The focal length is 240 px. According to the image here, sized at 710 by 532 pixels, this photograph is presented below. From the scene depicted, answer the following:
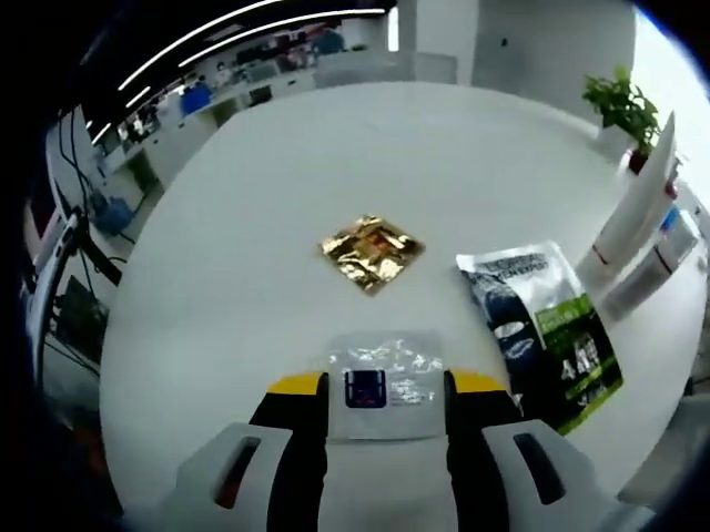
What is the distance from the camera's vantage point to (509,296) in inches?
6.06

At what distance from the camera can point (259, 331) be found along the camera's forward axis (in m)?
0.150

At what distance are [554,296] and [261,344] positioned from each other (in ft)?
0.740

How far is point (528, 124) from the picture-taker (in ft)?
1.405

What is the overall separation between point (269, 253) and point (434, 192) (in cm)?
17.4

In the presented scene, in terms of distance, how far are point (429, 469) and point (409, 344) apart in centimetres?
8.1

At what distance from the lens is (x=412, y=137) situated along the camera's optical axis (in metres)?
0.318

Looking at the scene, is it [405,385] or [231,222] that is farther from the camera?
[231,222]

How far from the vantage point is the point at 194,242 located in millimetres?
210

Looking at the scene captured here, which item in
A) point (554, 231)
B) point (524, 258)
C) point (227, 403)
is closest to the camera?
point (227, 403)

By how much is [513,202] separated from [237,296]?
0.288 meters

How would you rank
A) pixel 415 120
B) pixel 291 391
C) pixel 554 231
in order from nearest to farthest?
pixel 291 391 → pixel 554 231 → pixel 415 120

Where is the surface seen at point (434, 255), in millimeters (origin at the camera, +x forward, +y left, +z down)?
(183, -45, -14)

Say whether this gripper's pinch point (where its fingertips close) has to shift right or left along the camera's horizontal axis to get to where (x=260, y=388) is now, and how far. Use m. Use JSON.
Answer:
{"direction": "left", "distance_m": 0.075}

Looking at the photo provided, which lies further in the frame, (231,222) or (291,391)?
(231,222)

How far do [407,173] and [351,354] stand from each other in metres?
0.209

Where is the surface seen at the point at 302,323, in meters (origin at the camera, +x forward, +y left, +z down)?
(0.154, 0.052, 0.035)

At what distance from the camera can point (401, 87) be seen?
0.611m

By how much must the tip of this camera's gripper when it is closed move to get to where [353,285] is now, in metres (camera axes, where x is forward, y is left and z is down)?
(0.046, 0.015, -0.041)

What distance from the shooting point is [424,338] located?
0.467 feet

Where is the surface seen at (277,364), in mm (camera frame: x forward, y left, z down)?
(137, 66, 60)

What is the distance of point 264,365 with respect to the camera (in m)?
0.136

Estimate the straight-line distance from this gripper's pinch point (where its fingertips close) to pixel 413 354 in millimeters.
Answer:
25

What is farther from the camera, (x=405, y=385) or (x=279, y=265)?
(x=279, y=265)

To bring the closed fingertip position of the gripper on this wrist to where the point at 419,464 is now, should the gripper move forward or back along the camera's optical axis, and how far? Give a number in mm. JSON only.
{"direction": "back", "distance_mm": 25}

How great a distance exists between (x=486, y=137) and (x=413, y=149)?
159 mm

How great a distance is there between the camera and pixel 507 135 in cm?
35.1
